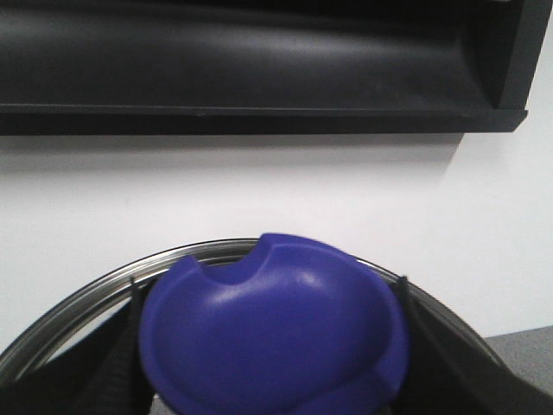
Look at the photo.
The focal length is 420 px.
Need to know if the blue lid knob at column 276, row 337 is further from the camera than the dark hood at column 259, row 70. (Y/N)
N

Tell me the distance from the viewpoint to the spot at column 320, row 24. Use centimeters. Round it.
37 centimeters

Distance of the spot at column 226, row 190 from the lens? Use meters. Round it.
0.42 meters

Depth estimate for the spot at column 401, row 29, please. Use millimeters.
398 millimeters

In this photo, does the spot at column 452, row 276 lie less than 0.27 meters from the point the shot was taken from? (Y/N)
N

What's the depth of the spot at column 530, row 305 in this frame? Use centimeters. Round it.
60 centimeters

